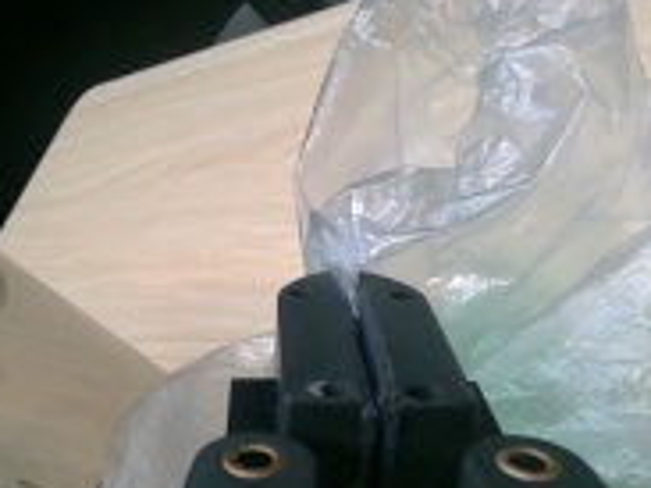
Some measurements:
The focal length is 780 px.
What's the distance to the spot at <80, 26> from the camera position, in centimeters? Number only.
131.7
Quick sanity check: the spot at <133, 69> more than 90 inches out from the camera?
No.
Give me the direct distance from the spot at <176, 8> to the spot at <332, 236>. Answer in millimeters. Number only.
1420
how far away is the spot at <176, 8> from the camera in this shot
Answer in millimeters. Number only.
1477
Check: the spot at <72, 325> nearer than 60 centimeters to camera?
Yes.
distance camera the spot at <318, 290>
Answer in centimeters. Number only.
11.9
